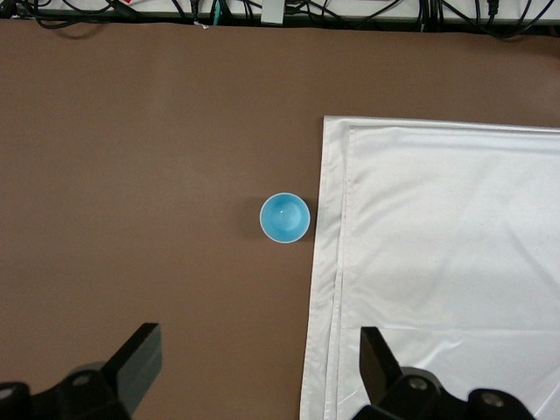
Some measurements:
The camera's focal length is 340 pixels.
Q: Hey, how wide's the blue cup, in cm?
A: 8.2 cm.
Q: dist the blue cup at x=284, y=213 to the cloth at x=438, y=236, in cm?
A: 27.1 cm.
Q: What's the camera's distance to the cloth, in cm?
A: 58.9 cm.
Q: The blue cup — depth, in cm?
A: 59.0 cm.
